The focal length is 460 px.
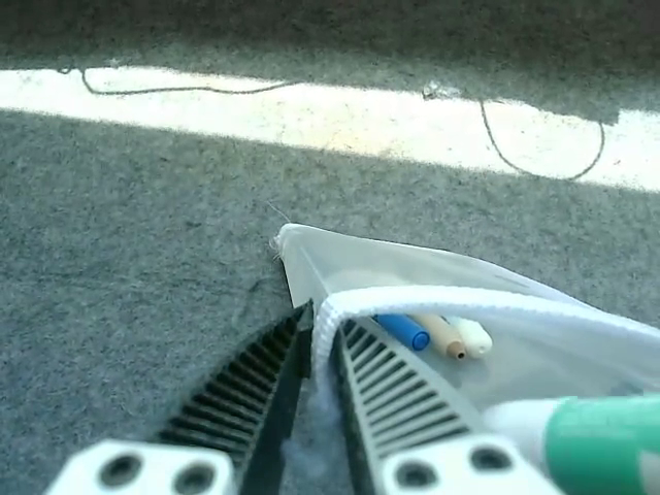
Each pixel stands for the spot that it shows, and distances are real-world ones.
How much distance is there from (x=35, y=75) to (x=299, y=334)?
0.35m

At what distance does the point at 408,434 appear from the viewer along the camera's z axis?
0.08m

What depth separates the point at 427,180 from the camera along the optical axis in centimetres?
34.6

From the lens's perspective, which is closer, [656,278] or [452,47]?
[656,278]

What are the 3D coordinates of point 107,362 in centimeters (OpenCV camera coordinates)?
(-13.7, 7.1, 29.0)

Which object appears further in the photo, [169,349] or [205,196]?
[205,196]

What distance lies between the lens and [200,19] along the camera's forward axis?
14.92 inches

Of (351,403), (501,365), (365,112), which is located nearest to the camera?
(351,403)

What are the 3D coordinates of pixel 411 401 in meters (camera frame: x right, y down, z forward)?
(0.016, 0.030, 0.092)

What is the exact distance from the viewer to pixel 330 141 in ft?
1.15

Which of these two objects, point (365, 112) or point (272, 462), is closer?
point (272, 462)

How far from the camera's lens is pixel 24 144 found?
33.3cm

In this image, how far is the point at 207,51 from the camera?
0.37m

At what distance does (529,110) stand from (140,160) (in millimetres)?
300

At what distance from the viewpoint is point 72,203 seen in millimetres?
321

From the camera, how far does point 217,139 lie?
0.34 m

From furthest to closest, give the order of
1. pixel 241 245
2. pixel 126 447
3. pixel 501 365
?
1. pixel 241 245
2. pixel 501 365
3. pixel 126 447

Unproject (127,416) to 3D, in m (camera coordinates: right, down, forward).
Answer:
(-0.121, 0.101, 0.281)

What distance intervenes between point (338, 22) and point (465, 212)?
0.19 metres

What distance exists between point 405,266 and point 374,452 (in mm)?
234

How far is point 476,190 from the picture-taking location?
34.7cm

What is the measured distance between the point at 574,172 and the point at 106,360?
356mm

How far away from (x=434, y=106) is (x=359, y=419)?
0.32m
